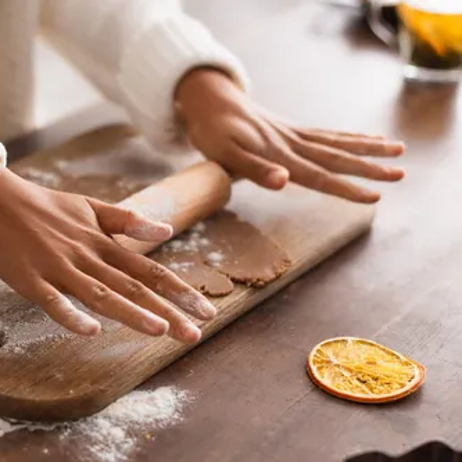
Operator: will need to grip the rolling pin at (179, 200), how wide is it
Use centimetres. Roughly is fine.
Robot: I'd say 4 centimetres.
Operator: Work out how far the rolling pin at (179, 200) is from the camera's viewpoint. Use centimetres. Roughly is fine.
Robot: The camera is 122 centimetres from the rolling pin at (179, 200).
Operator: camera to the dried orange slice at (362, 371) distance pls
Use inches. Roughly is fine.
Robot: 43 inches from the camera.
